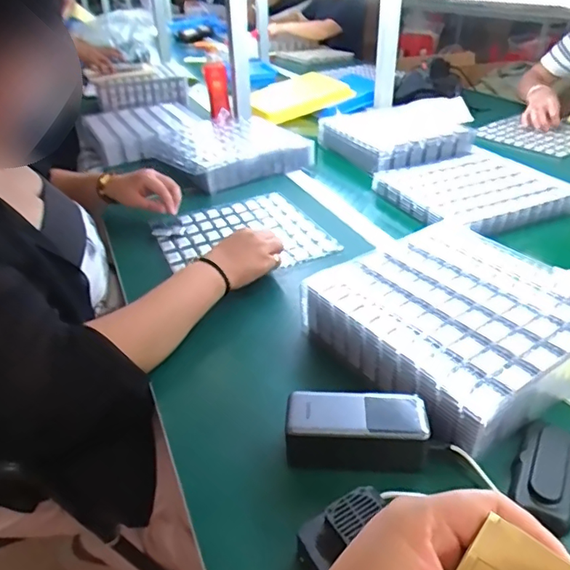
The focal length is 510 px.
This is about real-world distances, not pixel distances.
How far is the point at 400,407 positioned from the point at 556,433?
5.56 inches

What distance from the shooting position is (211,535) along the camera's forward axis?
642 mm

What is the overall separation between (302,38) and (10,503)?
2216mm

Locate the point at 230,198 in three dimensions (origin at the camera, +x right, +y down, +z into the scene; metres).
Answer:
(-0.109, -0.174, 1.017)

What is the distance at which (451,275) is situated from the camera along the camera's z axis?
0.611m

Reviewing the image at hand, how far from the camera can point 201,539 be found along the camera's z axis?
640 millimetres

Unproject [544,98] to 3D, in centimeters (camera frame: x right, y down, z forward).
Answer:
(63.6, -45.8, 124.5)

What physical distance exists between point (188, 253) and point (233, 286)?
6.74 inches

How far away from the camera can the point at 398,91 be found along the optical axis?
4.830 ft

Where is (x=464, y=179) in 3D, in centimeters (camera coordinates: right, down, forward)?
(34.1, -20.0, 96.6)

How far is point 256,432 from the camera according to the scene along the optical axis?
648 millimetres

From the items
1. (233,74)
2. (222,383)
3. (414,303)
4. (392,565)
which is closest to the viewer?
(392,565)

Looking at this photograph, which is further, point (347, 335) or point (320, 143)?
point (320, 143)

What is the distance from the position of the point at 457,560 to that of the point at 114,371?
480 millimetres

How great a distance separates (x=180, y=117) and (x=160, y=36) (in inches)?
23.83

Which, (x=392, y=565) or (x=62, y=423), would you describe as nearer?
(x=392, y=565)

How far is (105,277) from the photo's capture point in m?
0.782

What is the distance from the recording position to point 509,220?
33.73 inches

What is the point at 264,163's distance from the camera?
1.049 m

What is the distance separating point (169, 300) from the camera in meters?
0.615

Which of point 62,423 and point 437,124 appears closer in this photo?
point 62,423

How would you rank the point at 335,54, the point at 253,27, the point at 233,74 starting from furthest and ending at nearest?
1. the point at 335,54
2. the point at 253,27
3. the point at 233,74

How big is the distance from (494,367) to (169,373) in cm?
35.9
